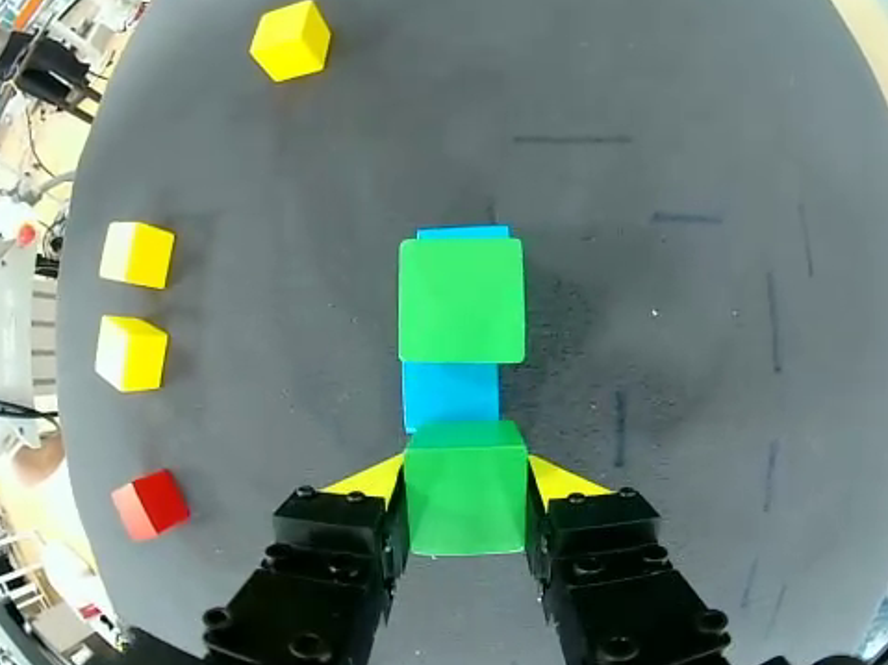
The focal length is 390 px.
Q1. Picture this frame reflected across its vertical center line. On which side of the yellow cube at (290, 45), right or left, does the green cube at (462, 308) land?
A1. Left.

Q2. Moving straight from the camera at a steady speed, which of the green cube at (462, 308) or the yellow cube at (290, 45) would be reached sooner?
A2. The green cube.

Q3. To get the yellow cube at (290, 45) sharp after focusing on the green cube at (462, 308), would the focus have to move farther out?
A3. Yes.

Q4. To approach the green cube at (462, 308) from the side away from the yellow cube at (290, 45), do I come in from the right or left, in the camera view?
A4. Right.

